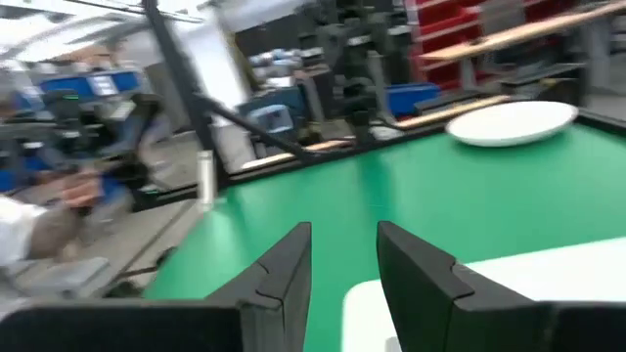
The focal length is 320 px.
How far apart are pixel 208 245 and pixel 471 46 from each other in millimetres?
3106

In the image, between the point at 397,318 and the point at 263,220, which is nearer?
the point at 397,318

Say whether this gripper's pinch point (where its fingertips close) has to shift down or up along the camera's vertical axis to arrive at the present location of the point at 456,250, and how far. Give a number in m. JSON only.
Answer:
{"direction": "down", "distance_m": 0.062}

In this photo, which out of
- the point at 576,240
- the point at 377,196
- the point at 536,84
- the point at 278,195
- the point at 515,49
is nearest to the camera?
the point at 576,240

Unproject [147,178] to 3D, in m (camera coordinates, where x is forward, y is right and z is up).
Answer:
(0.813, -0.436, -0.004)

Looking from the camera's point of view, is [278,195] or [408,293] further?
[278,195]

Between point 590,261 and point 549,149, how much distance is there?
32.1 cm

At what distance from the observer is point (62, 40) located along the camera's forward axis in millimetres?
3019

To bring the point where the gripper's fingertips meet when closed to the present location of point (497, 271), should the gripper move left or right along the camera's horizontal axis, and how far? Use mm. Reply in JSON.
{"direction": "right", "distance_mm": 129}

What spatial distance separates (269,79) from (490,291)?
2952 mm

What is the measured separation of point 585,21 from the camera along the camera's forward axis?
2.499 meters

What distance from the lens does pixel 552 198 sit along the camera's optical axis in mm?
374

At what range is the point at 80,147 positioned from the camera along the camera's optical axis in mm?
627

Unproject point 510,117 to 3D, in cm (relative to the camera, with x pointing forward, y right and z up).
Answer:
(60.5, 37.4, 11.4)

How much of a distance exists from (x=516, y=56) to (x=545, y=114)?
305.5cm

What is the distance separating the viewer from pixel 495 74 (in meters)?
3.007

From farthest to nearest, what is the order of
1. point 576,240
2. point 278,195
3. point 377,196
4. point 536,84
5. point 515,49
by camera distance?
point 515,49 → point 536,84 → point 278,195 → point 377,196 → point 576,240

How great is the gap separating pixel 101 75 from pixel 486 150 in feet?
10.373

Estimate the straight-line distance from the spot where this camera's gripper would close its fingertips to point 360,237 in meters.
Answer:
0.321

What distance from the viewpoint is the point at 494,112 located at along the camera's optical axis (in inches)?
25.08

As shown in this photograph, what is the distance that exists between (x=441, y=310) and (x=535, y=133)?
55.4 cm

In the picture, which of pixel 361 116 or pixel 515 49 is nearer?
pixel 361 116

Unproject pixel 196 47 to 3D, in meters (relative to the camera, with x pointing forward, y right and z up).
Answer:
(4.020, -1.530, 1.658)

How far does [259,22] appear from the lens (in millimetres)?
3720

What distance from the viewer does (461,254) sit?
1.100 ft

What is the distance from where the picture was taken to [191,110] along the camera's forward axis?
71.0 cm

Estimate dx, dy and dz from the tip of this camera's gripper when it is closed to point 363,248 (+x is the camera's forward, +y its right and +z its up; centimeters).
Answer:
(28.6, 4.9, -7.1)
